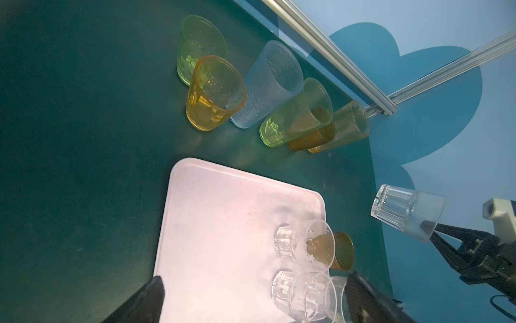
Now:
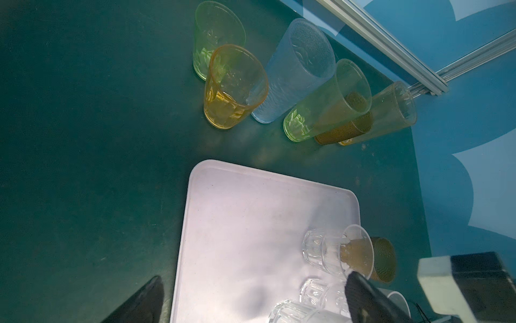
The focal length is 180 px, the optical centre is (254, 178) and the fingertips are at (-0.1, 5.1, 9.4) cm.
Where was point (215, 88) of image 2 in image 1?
[198, 93]
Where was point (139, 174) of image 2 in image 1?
[119, 168]
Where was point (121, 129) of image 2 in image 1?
[103, 124]
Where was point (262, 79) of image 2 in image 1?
[241, 89]
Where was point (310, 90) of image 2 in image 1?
[282, 101]
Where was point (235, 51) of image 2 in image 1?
[217, 62]
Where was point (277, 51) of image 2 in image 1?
[255, 65]
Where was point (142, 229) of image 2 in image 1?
[121, 221]
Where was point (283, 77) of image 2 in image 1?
[259, 88]
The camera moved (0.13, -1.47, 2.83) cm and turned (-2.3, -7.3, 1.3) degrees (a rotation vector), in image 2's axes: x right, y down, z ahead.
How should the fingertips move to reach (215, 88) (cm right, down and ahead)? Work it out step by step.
In image 1: (198, 93)
Lens distortion: small
Without the rotation = (198, 93) rotated by (2.3, 7.3, -1.3) degrees = (220, 88)
Parallax in x = 220 − 215 = 5 px, too small to triangulate
Depth ≈ 22.0 cm
Right of the camera ≈ -4.8 cm
Down from the camera ≈ -10.2 cm
Offset = (right, down, depth) − fingertips = (-4.8, -10.2, 22.0) − (-0.1, 5.1, 9.4) = (-4.7, -15.3, 12.6) cm
Would closing now pinch that exact spot? no
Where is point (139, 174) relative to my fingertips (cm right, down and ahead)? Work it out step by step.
In image 1: (119, 168)
Lens distortion: small, but non-square pixels can throw off triangulation
Depth ≈ 24.1 cm
Right of the camera = (x − centre x) × depth ÷ focal length = (139 − 254) × 24.1 ÷ 180 = -15.4 cm
Down from the camera = (y − centre y) × depth ÷ focal length = (174 − 178) × 24.1 ÷ 180 = -0.5 cm
Offset = (right, down, depth) − fingertips = (-15.4, -0.5, 24.1) − (-0.1, 5.1, 9.4) = (-15.3, -5.6, 14.7) cm
Would closing now pinch that exact spot? no
